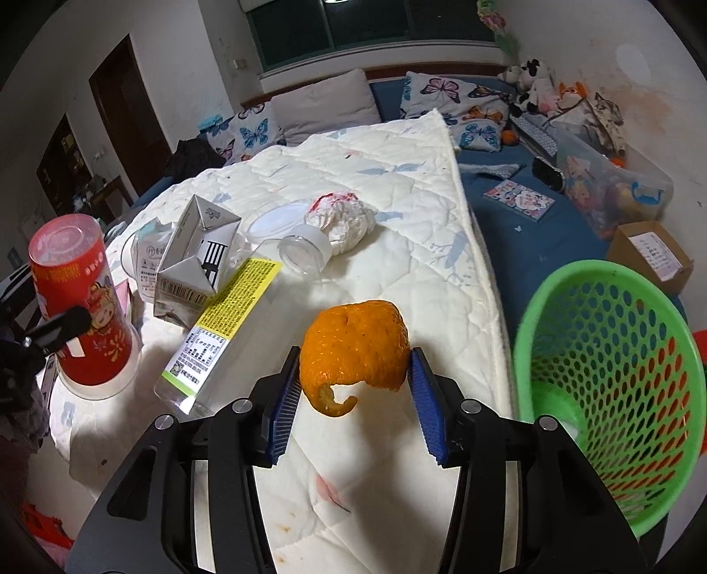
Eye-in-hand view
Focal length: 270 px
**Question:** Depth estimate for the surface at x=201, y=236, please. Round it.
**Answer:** 15 cm

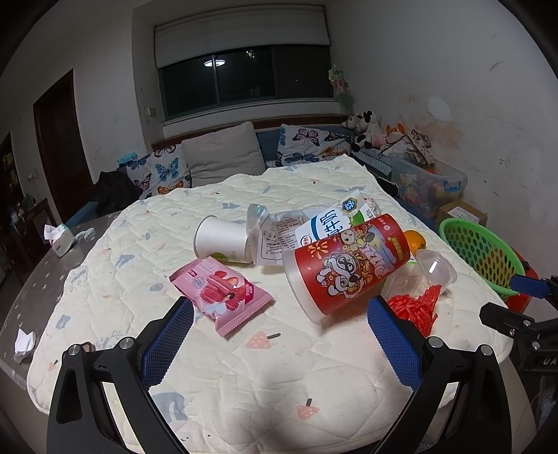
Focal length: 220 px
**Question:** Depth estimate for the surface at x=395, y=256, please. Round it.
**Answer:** 18 cm

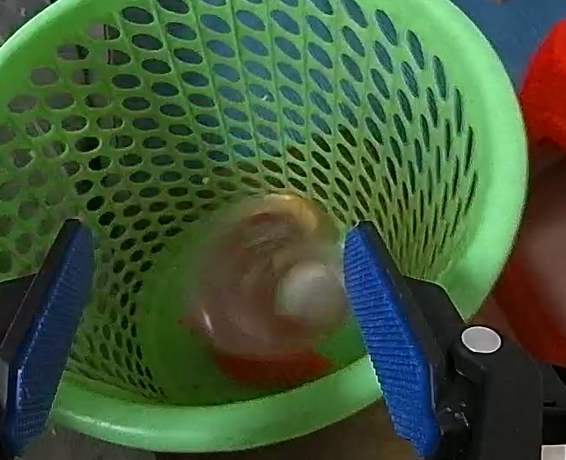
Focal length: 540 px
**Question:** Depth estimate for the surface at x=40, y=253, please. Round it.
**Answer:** 29 cm

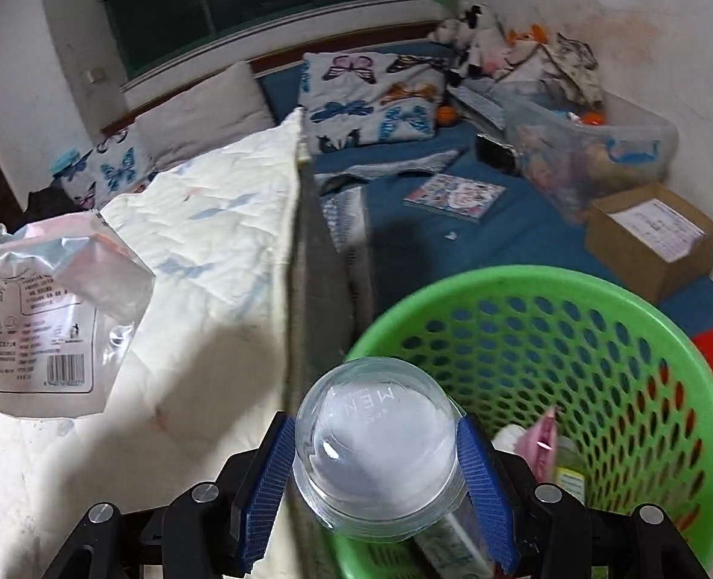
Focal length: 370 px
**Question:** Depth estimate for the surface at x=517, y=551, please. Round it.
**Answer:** 6 cm

